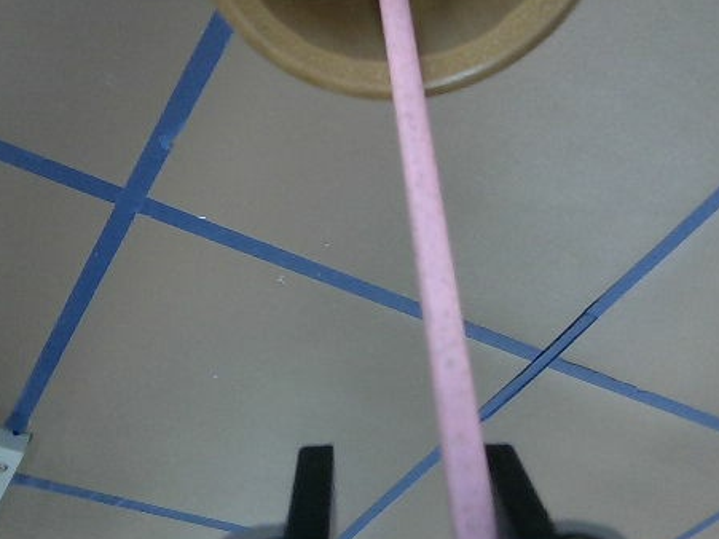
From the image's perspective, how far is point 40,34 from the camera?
26.9 cm

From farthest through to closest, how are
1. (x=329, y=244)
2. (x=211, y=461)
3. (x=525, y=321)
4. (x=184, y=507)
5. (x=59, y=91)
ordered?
(x=184, y=507)
(x=211, y=461)
(x=525, y=321)
(x=329, y=244)
(x=59, y=91)

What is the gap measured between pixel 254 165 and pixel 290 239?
0.045 meters

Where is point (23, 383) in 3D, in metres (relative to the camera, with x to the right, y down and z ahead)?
(-0.181, 0.061, 0.400)

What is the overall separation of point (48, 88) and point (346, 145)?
121 millimetres

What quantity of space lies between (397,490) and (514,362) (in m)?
0.138

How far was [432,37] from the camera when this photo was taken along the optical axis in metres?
0.162

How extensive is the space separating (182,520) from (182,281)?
8.66 inches

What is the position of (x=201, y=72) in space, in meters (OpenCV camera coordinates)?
(-0.062, -0.077, 0.285)

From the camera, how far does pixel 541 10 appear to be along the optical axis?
147mm

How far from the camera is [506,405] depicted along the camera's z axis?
17.45 inches

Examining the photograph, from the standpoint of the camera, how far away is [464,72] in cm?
15.4

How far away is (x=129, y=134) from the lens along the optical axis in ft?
0.987

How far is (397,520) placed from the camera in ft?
1.714

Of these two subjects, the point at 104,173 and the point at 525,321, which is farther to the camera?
the point at 525,321

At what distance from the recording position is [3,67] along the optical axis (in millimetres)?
277

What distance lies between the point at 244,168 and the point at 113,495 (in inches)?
10.54

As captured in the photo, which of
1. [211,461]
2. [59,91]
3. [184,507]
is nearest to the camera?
[59,91]

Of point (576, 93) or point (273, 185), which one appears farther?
point (273, 185)

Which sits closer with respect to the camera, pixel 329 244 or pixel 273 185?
pixel 273 185

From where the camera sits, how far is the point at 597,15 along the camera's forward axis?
0.918 ft

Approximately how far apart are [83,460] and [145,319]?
0.130 m

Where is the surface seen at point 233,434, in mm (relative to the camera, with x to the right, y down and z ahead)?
(-74, 97, 443)
